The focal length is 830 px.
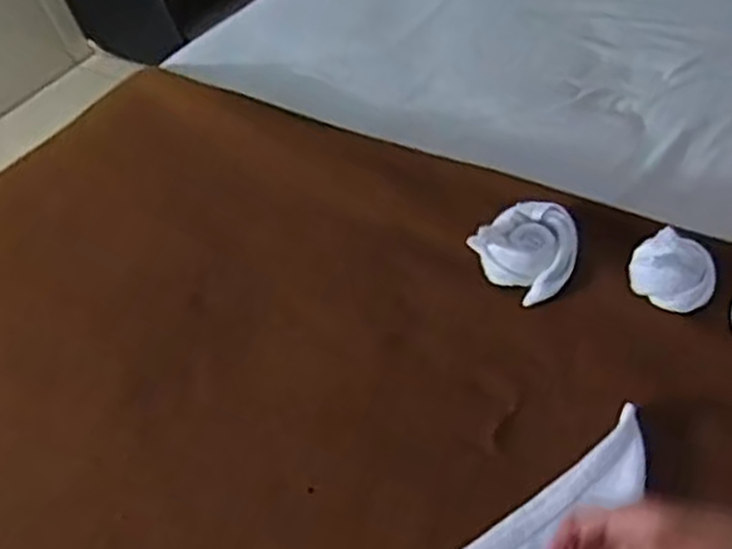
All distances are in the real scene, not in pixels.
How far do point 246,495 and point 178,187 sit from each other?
1.125 ft

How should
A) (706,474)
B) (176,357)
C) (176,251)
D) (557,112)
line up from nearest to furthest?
(706,474) < (176,357) < (176,251) < (557,112)

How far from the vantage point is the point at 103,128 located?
0.934 metres

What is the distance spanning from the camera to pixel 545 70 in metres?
0.933

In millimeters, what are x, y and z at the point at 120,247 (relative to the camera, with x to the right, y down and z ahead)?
(-215, -25, 806)

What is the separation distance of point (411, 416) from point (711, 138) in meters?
0.434

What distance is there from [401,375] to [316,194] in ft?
0.703

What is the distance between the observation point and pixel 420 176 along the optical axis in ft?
2.562

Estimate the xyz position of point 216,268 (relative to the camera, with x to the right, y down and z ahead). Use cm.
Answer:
(-12.6, -0.6, 76.5)

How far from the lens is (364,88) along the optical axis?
0.955m

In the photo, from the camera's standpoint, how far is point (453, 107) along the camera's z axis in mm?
900

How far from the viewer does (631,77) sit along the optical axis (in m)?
0.917

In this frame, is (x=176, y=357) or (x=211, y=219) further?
(x=211, y=219)

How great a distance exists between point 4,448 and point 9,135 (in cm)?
183.2

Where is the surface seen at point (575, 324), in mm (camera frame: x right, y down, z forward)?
(169, 40, 649)

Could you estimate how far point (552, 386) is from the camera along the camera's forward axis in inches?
24.69

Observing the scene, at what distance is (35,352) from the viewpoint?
0.746 metres

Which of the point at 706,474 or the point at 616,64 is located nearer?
the point at 706,474

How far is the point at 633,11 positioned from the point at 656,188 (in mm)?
341

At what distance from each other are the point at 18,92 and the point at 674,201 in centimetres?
197.5

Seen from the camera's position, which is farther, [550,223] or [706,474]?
[550,223]

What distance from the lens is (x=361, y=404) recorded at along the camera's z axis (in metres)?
0.651

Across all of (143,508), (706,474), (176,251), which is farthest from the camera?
(176,251)
